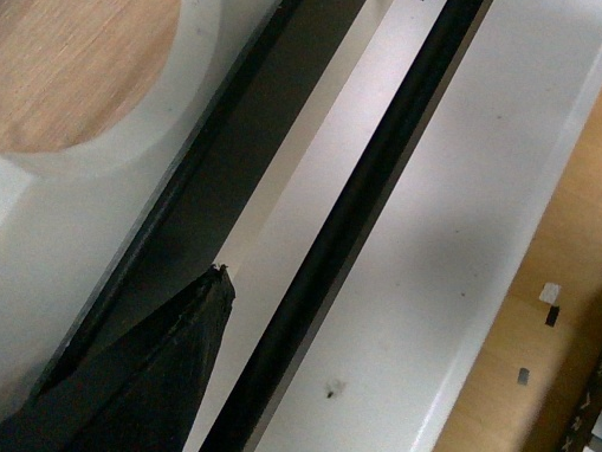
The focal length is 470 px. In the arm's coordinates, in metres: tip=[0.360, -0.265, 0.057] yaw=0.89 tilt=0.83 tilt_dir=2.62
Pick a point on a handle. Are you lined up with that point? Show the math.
Handle: pixel (371, 191)
Where the gripper would land if it went straight down: (430, 300)
Gap right in the picture ≈ -0.008 m
Gap up in the picture ≈ 0.017 m
Picture right, in the arm's axes = (cos(yaw), sin(yaw)) = (cos(0.89), sin(0.89)) = (0.629, 0.777)
Picture up, in the arm's axes = (-sin(yaw), cos(yaw)) = (-0.777, 0.629)
Move = gap right × picture right + gap up × picture up = -0.008 × (0.629, 0.777) + 0.017 × (-0.777, 0.629) = (-0.018, 0.004) m
New position = tip + move = (0.360, -0.265) + (-0.018, 0.004) = (0.342, -0.261) m
Length of the move = √((-0.018)² + 0.004²) = 0.018 m
Lined up (within 0.02 m)? 0.018 < 0.02, so yes
